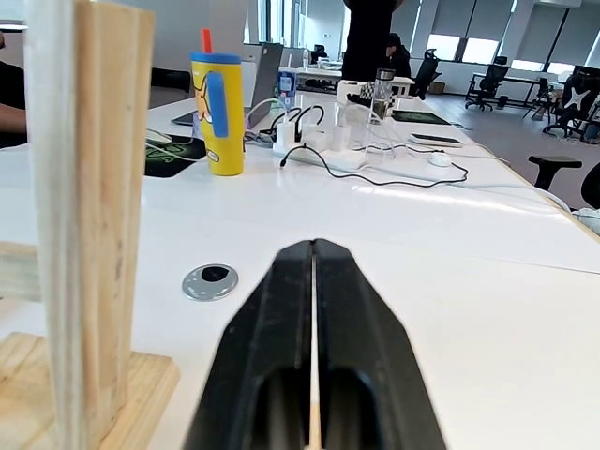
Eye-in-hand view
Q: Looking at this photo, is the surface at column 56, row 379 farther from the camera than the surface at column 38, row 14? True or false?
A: True.
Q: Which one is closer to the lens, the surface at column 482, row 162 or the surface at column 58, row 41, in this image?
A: The surface at column 58, row 41.
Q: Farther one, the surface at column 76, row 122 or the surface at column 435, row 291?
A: The surface at column 435, row 291.
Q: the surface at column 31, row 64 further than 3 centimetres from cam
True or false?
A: True.
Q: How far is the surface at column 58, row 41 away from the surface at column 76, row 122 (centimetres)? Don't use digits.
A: Two centimetres.
